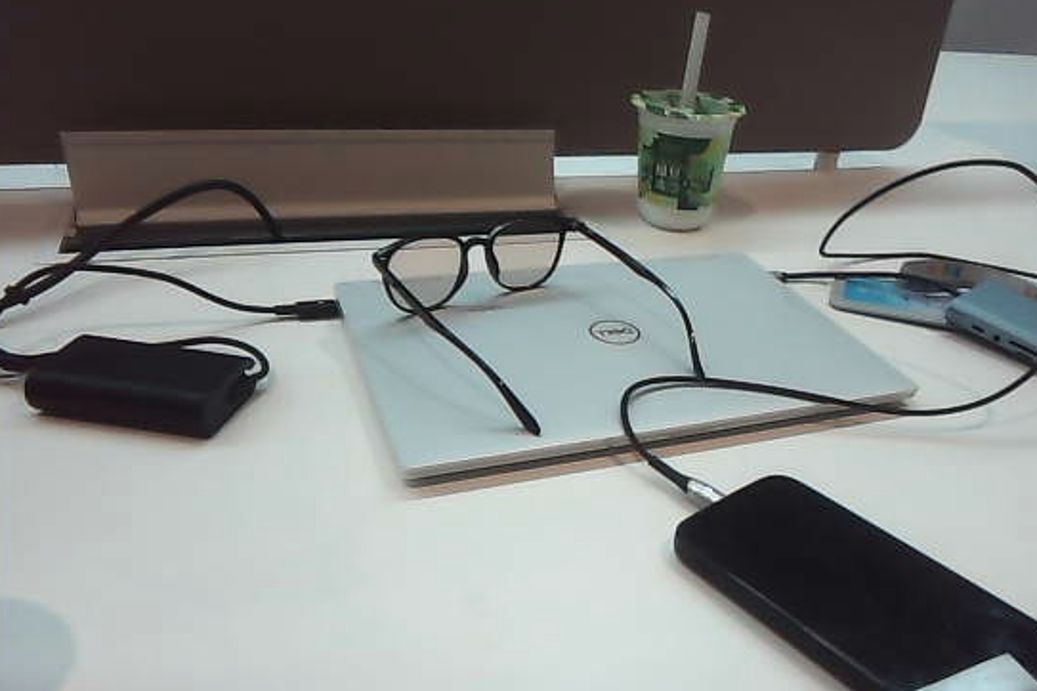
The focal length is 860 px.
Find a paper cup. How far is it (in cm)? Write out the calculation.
Position in the image: (680, 142)
Opposite edges: (688, 107), (688, 228)
Apparent size = 228 − 107 = 121 px
True size ≈ 9.6 cm
Depth = focal length × true size / apparent size = 860 × 9.6 / 121 = 68.2 cm
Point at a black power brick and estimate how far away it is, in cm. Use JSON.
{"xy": [104, 380], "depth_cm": 41.3}
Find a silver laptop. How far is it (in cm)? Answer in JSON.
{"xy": [571, 342], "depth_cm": 50.5}
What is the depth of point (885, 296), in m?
0.63
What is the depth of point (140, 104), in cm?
65.7
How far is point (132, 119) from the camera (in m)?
0.66
